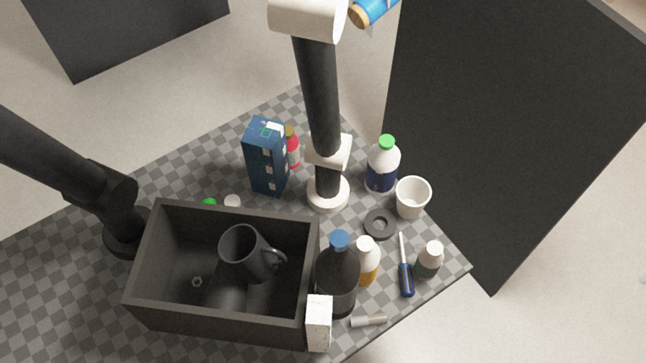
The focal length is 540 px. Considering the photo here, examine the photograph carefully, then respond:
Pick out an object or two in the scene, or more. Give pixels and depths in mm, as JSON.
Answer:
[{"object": "mug", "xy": [242, 246], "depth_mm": 994}, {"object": "box", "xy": [319, 323], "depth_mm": 833}, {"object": "bottle", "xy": [338, 274], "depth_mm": 850}, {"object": "battery", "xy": [368, 320], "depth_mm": 1009}]

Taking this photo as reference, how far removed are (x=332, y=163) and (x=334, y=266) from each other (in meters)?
0.22

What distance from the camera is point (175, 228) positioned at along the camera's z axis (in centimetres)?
105.8

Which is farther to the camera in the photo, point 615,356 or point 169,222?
point 615,356

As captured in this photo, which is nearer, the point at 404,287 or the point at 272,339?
the point at 272,339

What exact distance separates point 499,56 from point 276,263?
2.095 ft

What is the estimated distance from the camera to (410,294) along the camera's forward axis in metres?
1.03

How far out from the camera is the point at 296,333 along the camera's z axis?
2.889 feet

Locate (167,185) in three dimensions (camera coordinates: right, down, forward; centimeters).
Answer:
(-34.2, 0.9, 118.1)

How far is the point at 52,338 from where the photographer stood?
101.5 cm

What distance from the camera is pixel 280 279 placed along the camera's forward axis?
3.506 ft

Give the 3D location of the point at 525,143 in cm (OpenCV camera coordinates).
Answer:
(45.4, -8.5, 120.4)

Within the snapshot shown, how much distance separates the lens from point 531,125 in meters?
1.16

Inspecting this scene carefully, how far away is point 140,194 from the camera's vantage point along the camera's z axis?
1170 mm

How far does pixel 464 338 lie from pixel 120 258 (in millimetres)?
1098

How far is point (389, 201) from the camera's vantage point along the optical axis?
115.9 centimetres

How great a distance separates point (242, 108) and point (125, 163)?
0.49 m

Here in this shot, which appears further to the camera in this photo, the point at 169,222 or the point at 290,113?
the point at 290,113
